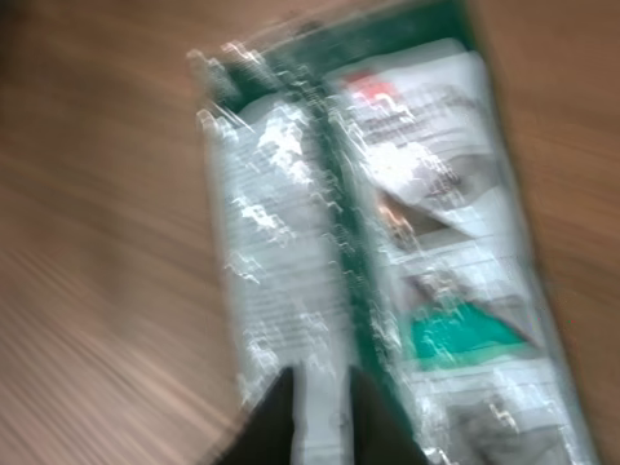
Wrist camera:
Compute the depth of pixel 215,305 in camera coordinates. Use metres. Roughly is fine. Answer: 0.22 metres.
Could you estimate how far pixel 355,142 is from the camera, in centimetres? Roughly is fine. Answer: 21 centimetres.
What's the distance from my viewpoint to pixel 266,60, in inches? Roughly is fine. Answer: 9 inches.
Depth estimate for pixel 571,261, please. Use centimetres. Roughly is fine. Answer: 16 centimetres.
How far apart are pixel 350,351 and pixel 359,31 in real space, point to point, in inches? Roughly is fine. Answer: 6 inches.
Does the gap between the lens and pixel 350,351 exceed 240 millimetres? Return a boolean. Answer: False
